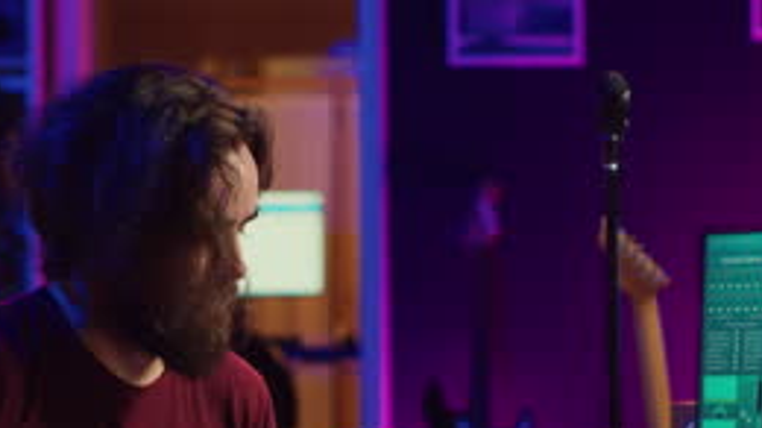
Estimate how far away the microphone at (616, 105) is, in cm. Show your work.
Edge pixels: (616, 70), (617, 133)
True span parallel to the image plane ≈ 8.9 cm
Apparent span = √((617 − 616)² + (133 − 70)²) = 63 px
Focal length ≈ 1700 px
Distance from the camera = focal length × true span / apparent span = 1700 × 8.9 / 63 = 240.2 cm
